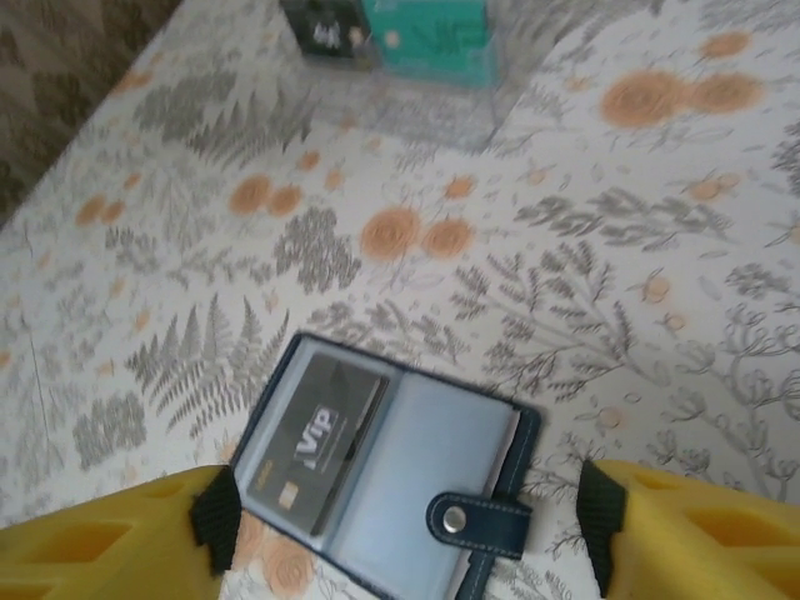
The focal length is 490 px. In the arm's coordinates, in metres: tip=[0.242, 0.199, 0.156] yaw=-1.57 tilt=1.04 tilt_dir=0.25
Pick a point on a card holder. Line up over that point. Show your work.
Card holder: pixel (425, 450)
Where the gripper would land: (538, 543)
Offset right in the picture ≈ -0.046 m
Offset up in the picture ≈ 0.042 m
Picture right, in the arm's axes = (cos(yaw), sin(yaw)) = (cos(-1.57), sin(-1.57)) = (0.001, -1.000)
Picture up, in the arm's axes = (-sin(yaw), cos(yaw)) = (1.000, 0.001)
Move = offset right * picture right + offset up * picture up = -0.046 * (0.001, -1.000) + 0.042 * (1.000, 0.001) = (0.042, 0.046) m
Goal = tip + move = (0.242, 0.199) + (0.042, 0.046) = (0.284, 0.245) m
Length of the move = sqrt(0.042^2 + 0.046^2) = 0.062 m
Lined up to begin with (within 0.02 m)? 0.062 >= 0.02, so no
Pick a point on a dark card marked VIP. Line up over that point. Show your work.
Dark card marked VIP: pixel (313, 444)
Where the gripper would land: (538, 543)
Offset right in the picture ≈ -0.108 m
Offset up in the picture ≈ 0.051 m
Picture right, in the arm's axes = (cos(yaw), sin(yaw)) = (cos(-1.57), sin(-1.57)) = (0.001, -1.000)
Picture up, in the arm's axes = (-sin(yaw), cos(yaw)) = (1.000, 0.001)
Move = offset right * picture right + offset up * picture up = -0.108 * (0.001, -1.000) + 0.051 * (1.000, 0.001) = (0.051, 0.108) m
Goal = tip + move = (0.242, 0.199) + (0.051, 0.108) = (0.293, 0.307) m
Length of the move = sqrt(0.051^2 + 0.108^2) = 0.119 m
Lined up to begin with (within 0.02 m)? 0.119 >= 0.02, so no
